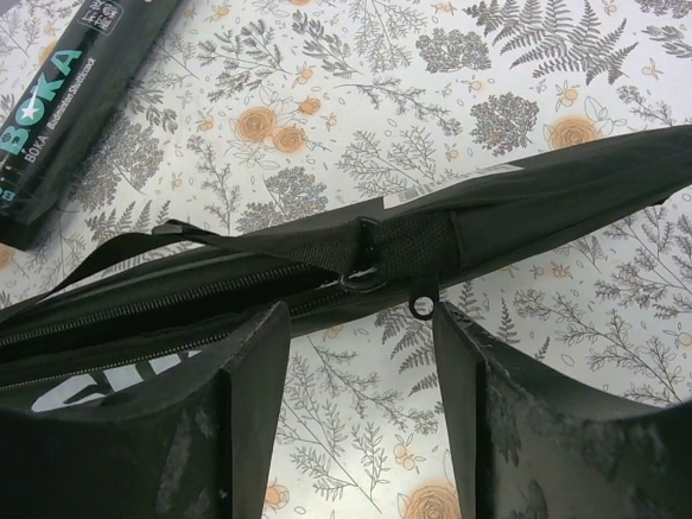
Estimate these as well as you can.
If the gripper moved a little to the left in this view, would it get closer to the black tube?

yes

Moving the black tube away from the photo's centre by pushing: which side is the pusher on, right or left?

right

